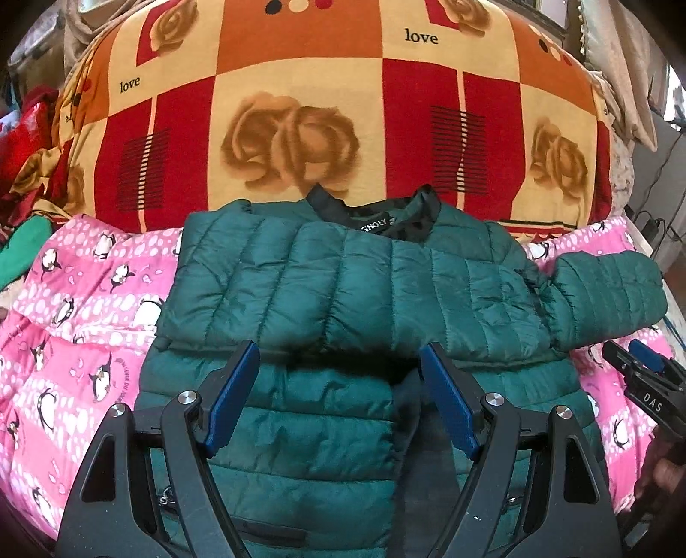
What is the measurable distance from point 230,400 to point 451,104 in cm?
44.6

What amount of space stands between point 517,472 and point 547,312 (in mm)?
196

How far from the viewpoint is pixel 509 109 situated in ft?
1.022

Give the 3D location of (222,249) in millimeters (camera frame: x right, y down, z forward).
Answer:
(-115, -32, 240)

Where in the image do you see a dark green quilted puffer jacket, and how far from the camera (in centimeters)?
(343,300), 21.1 centimeters

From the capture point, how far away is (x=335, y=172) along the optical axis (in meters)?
0.346

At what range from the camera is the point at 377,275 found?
9.31 inches

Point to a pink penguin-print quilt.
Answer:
(77, 335)

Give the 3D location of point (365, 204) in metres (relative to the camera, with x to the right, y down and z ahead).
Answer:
(0.036, -0.108, 0.361)

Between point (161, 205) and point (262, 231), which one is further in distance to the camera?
point (161, 205)

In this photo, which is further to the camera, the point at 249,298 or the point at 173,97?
the point at 173,97

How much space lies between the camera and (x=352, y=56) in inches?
11.16

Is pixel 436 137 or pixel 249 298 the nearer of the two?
pixel 249 298

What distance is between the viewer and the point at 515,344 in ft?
0.690

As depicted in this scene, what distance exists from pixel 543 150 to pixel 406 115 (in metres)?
0.295

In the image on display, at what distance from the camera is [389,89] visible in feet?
1.004

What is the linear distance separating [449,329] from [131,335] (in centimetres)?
31.2

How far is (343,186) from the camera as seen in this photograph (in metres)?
0.352

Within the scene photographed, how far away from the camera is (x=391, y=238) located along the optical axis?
294 millimetres
